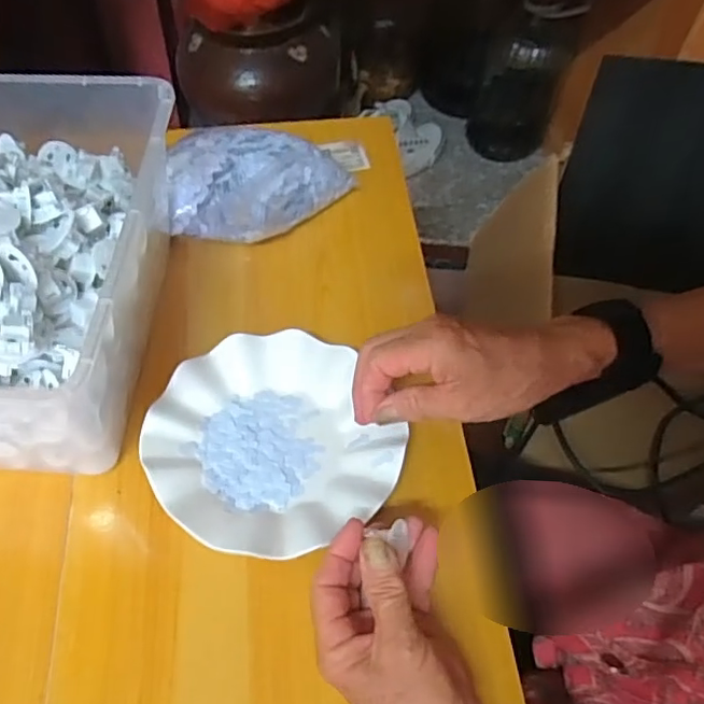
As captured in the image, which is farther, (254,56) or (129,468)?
(254,56)

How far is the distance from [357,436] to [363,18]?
1.149 meters

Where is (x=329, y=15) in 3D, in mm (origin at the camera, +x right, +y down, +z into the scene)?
(-58, -652, 1342)

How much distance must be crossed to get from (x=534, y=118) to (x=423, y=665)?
4.008 ft

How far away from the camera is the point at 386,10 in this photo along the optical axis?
4.409ft

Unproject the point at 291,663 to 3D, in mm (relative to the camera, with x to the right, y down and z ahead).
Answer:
(-39, 200, 368)

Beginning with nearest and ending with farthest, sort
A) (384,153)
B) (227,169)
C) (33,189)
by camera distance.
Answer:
(33,189) → (227,169) → (384,153)

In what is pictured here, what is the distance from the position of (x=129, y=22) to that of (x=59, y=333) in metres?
1.131

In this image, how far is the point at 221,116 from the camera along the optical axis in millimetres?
1152

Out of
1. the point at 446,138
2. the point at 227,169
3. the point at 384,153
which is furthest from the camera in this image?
the point at 446,138

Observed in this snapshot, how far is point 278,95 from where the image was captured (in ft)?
3.929

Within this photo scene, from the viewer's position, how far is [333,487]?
43.6cm

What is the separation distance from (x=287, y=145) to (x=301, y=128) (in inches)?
4.14

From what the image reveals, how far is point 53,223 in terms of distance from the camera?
41.3 centimetres

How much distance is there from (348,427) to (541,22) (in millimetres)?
1023

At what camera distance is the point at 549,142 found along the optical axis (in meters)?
1.400

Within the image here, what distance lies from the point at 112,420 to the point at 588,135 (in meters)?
0.603

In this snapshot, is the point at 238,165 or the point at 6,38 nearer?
the point at 238,165

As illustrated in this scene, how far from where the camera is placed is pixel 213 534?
39.3 centimetres

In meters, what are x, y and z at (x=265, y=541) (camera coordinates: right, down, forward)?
(-0.059, 0.128, 0.395)

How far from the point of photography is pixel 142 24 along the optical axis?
4.250 ft

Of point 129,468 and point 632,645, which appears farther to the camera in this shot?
point 129,468

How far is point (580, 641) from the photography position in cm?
38.2
